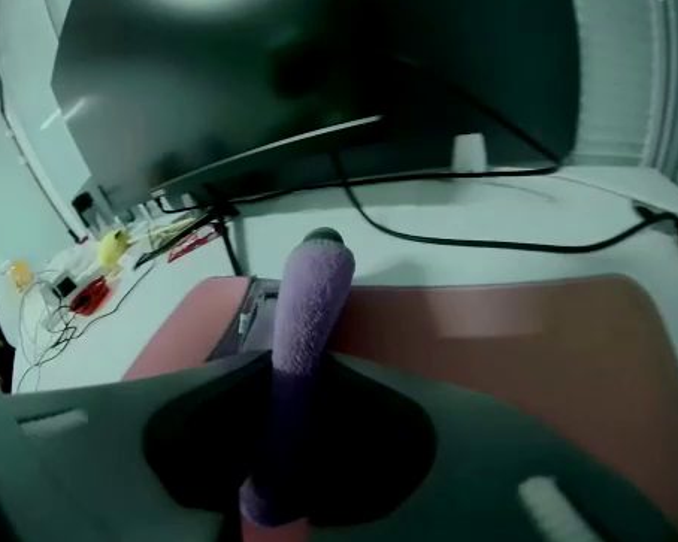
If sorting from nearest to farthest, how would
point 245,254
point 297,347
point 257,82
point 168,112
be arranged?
point 297,347
point 257,82
point 168,112
point 245,254

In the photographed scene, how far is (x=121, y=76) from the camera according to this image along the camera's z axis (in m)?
0.134

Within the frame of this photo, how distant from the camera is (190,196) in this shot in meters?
0.441

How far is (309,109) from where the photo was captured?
13.8 centimetres

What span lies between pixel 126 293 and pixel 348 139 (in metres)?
0.438

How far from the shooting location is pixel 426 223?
244mm

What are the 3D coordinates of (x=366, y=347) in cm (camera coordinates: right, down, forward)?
(2.0, 5.4, 15.9)

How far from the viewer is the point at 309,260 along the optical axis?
9.9 centimetres

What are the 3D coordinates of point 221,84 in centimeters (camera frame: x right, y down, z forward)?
(-9.3, -15.5, 13.4)

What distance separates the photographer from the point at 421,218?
0.252 meters

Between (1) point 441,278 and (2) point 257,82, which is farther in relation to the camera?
(1) point 441,278

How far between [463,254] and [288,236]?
8.15 inches

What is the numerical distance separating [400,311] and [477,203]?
0.171 meters

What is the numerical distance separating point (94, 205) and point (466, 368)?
93.8cm

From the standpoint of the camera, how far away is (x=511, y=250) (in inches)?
7.33

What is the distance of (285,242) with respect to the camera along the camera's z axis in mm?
287

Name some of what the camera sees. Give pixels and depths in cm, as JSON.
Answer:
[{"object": "cloth", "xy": [312, 306], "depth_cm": 9.5}]

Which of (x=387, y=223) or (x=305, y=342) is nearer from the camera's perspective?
(x=305, y=342)
